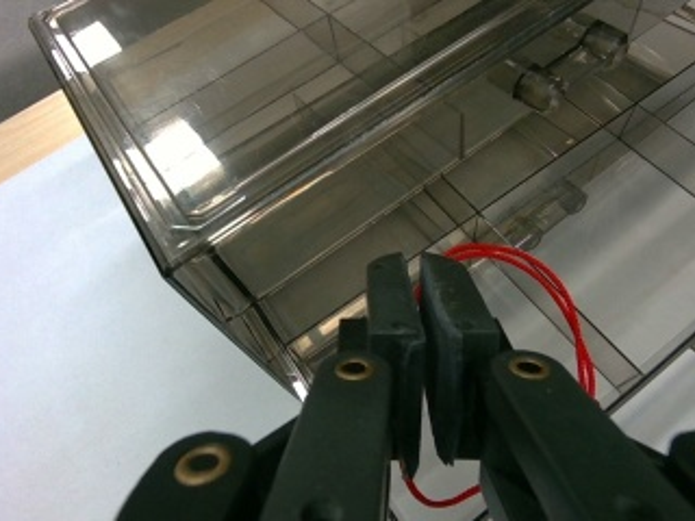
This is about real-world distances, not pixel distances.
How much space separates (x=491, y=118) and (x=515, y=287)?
8.4 cm

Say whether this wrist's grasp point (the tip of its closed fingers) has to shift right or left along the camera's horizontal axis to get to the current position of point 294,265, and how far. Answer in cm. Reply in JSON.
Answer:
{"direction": "left", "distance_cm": 3.0}

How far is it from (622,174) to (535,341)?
92 millimetres

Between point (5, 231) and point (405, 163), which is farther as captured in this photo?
point (5, 231)

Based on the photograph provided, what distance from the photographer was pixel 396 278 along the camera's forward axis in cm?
9.4

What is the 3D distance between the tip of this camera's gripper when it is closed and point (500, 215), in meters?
0.065

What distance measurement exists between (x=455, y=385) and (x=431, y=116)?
6.7cm

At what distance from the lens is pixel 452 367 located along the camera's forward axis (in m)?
0.076

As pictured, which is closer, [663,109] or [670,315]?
[670,315]

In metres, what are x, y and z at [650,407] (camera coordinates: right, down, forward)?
(0.111, 0.054, 0.165)

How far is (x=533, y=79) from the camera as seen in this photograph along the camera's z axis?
12.5 cm

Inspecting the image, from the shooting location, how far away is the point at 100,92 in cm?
13.8

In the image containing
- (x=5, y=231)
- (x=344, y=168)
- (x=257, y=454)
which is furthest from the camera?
(x=5, y=231)

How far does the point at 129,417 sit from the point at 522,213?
7.10 inches

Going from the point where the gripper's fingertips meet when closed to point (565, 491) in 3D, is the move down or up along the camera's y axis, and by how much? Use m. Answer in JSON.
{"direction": "down", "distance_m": 0.017}

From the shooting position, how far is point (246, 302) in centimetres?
12.4

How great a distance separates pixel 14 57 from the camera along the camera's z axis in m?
1.840

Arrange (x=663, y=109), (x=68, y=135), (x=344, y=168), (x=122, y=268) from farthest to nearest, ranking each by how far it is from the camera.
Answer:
(x=68, y=135), (x=122, y=268), (x=663, y=109), (x=344, y=168)

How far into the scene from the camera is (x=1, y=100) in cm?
172.8

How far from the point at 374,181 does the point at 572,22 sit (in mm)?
69

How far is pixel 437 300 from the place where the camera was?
0.279 ft

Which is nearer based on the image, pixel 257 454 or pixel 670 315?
pixel 257 454

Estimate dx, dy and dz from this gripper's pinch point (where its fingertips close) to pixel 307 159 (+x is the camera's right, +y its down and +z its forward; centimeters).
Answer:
(-2.5, -3.0, -0.9)

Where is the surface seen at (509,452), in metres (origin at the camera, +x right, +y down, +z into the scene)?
(0.024, 0.028, 0.068)

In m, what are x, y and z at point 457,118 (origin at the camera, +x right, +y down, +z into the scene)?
(0.029, -0.037, 0.121)

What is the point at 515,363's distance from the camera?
70mm
